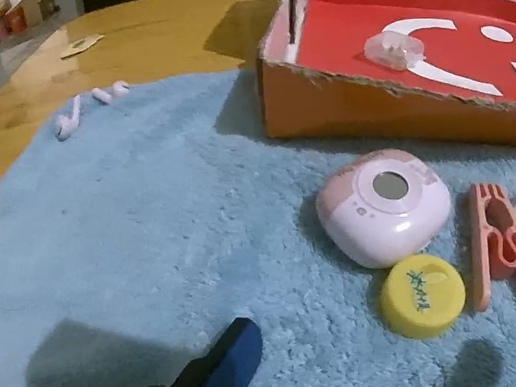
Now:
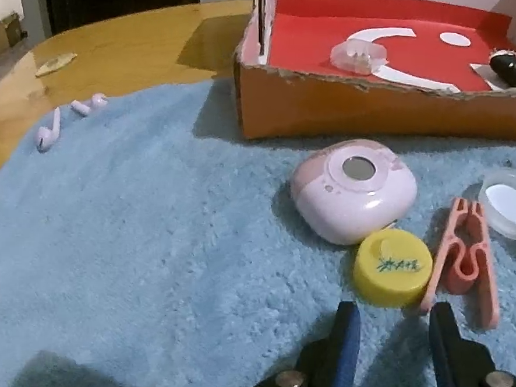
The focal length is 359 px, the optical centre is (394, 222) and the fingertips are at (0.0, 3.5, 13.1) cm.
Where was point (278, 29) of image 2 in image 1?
[311, 16]
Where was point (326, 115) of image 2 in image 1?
[355, 117]
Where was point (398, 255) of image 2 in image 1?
[430, 285]
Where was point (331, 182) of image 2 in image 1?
[363, 203]
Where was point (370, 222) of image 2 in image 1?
[401, 246]
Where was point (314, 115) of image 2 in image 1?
[343, 117]
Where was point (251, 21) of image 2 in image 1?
[279, 11]
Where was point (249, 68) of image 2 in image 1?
[272, 66]
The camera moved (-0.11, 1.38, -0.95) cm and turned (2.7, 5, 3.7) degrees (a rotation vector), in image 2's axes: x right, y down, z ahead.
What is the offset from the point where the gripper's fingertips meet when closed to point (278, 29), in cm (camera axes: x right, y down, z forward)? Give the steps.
In image 1: (311, 16)
Lens distortion: too large to triangulate
Estimated depth ≈ 27.3 cm
Right of the camera ≈ -10.3 cm
Down from the camera ≈ -17.1 cm
From the fingertips = (right, down, depth) - fingertips = (-10.3, -17.1, 27.3) - (0.0, 3.5, 13.1) = (-10.3, -20.6, 14.2) cm
Would the fingertips close on that exact spot? no
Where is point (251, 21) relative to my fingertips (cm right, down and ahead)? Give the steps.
In image 1: (279, 11)
Lens distortion: too large to triangulate
Estimated depth ≈ 17.5 cm
Right of the camera ≈ -8.4 cm
Down from the camera ≈ -11.8 cm
From the fingertips = (right, down, depth) - fingertips = (-8.4, -11.8, 17.5) - (0.0, 3.5, 13.1) = (-8.4, -15.3, 4.4) cm
Would the fingertips close on that exact spot? no
